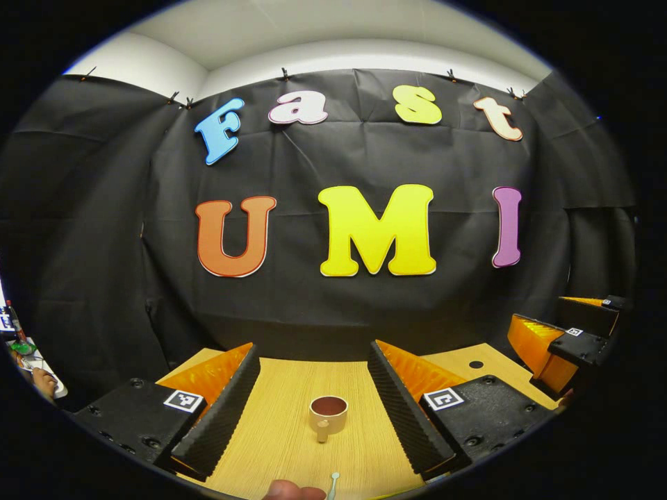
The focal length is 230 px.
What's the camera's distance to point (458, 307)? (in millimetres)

around 586 mm

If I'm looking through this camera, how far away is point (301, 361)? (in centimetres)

around 61.1 cm

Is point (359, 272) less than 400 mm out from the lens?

no

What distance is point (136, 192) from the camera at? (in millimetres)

around 553 mm

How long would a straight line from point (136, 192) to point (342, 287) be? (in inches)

around 32.9 in

